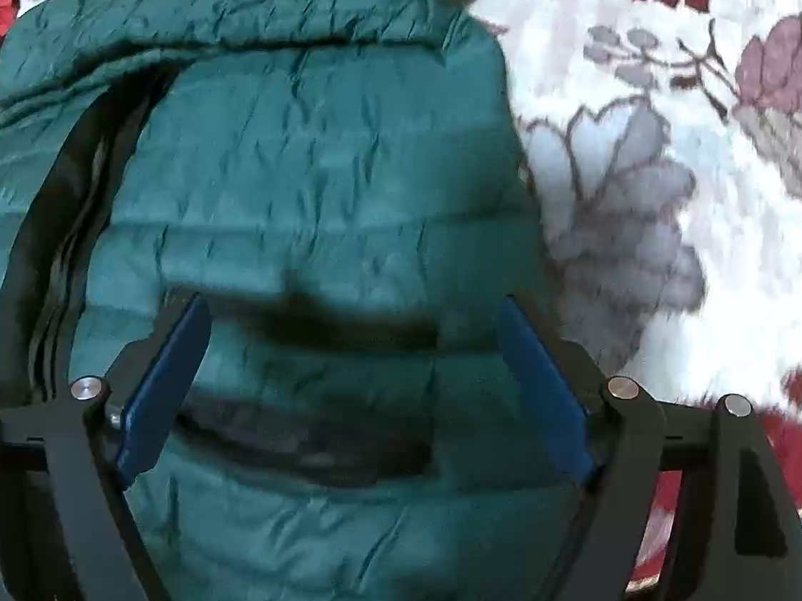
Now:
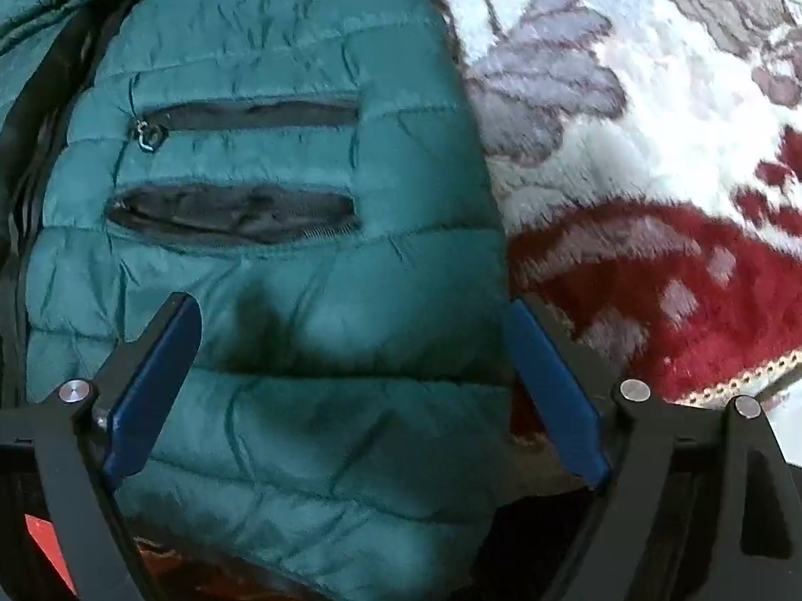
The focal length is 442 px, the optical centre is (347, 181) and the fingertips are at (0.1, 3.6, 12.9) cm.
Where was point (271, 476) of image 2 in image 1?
out of view
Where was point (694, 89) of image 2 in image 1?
[765, 256]
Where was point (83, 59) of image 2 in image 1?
[96, 182]
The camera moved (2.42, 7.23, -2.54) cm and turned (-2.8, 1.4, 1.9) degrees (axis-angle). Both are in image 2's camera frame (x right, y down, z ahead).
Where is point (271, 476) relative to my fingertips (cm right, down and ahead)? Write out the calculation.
Same point in image 1: out of view, so can't triangulate
Depth ≈ 11.8 cm
Right of the camera ≈ -2.4 cm
Down from the camera ≈ 9.5 cm
From the fingertips = (right, down, depth) − fingertips = (-2.4, 9.5, 11.8) − (0.1, 3.6, 12.9) = (-2.5, 5.9, -1.1) cm
Between the fingers? no
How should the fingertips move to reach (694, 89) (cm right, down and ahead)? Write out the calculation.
Same point in image 1: (765, 256)
Lens distortion: too large to triangulate
Depth ≈ 17.4 cm
Right of the camera ≈ 18.1 cm
Down from the camera ≈ -4.8 cm
From the fingertips = (right, down, depth) − fingertips = (18.1, -4.8, 17.4) − (0.1, 3.6, 12.9) = (18.0, -8.4, 4.5) cm
Between the fingers? no
